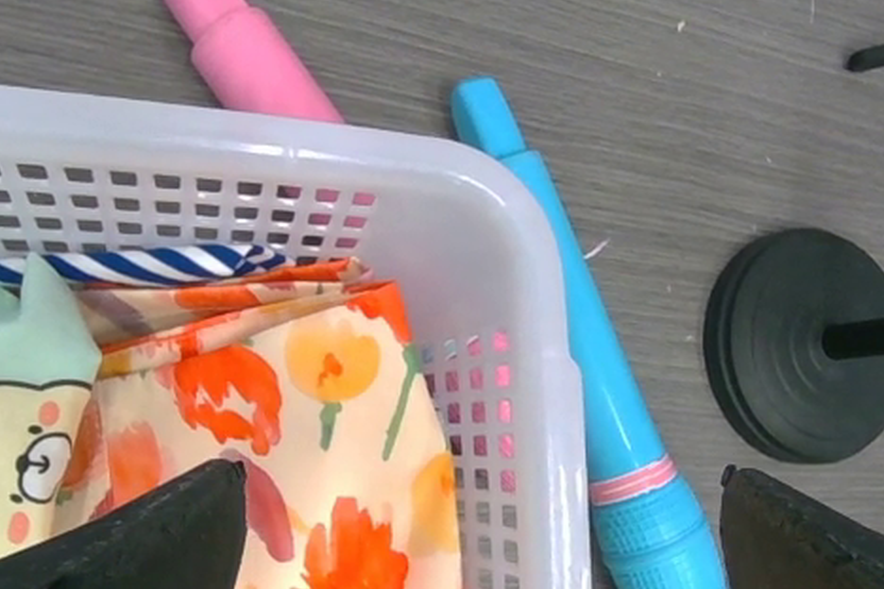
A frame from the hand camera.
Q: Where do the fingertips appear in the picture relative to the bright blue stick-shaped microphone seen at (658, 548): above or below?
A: The fingertips appear above the bright blue stick-shaped microphone seen at (658, 548) in the picture.
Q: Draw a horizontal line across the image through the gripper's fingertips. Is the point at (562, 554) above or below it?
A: In the image, the point at (562, 554) is below the gripper's fingertips.
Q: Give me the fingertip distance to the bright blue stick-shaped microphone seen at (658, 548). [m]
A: The straight-line distance between the gripper tips and the bright blue stick-shaped microphone seen at (658, 548) is 0.181 m.
